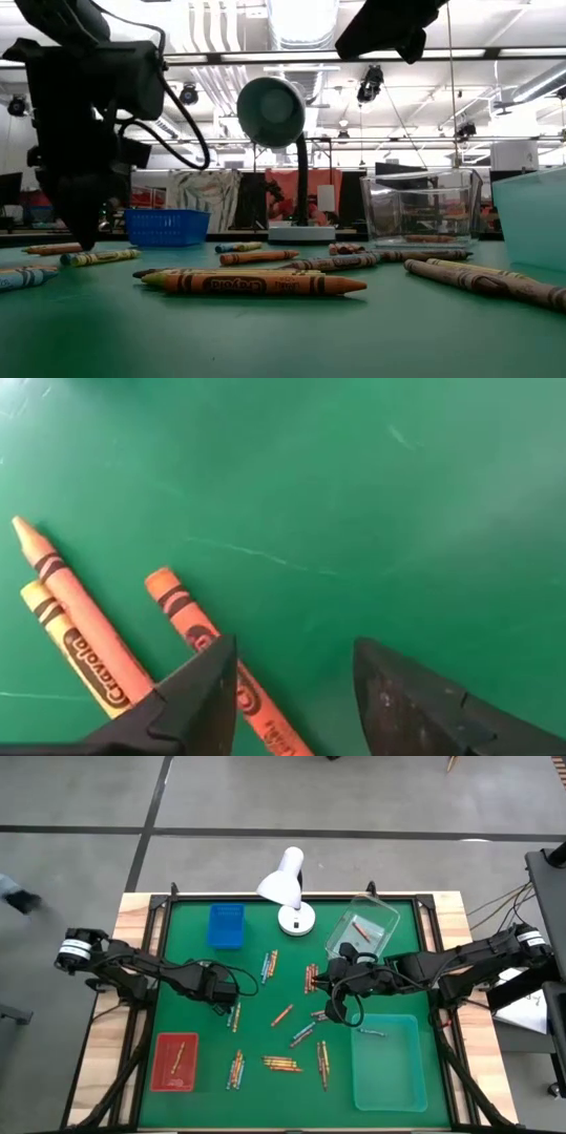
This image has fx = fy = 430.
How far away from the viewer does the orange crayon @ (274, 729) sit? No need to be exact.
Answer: 12 centimeters
